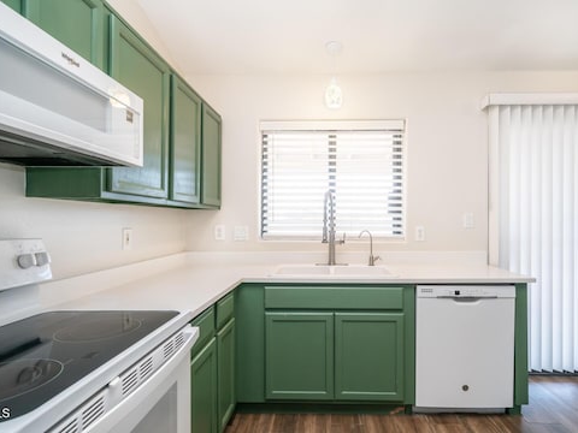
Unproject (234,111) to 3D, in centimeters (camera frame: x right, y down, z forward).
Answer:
(-42, -85, 261)

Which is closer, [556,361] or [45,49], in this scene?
[45,49]

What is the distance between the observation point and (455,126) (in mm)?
2390

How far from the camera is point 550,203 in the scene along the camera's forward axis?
7.27 ft

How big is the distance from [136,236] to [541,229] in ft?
9.28

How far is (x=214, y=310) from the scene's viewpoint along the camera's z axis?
1586 mm

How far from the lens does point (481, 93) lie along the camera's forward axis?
2363 mm

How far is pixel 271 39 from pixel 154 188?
135 centimetres

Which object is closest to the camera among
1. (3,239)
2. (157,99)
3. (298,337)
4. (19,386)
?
(19,386)

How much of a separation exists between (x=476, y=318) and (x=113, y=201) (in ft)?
6.61

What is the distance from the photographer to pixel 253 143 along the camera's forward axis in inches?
102

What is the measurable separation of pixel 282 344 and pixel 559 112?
104 inches

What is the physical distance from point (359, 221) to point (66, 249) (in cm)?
185

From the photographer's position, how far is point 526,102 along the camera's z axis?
7.26 feet

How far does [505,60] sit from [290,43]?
1598 millimetres

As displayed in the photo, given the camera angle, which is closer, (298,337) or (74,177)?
(74,177)

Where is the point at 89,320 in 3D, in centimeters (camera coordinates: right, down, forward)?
(-67, 36, 117)

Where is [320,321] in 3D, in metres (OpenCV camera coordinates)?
(0.20, 0.64, 1.92)

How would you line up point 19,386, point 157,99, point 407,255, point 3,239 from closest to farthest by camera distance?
point 19,386
point 3,239
point 157,99
point 407,255

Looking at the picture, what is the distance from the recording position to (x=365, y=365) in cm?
190

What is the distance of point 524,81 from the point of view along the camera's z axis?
7.57 ft

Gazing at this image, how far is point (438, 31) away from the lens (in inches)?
79.5

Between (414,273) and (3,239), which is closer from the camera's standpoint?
(3,239)
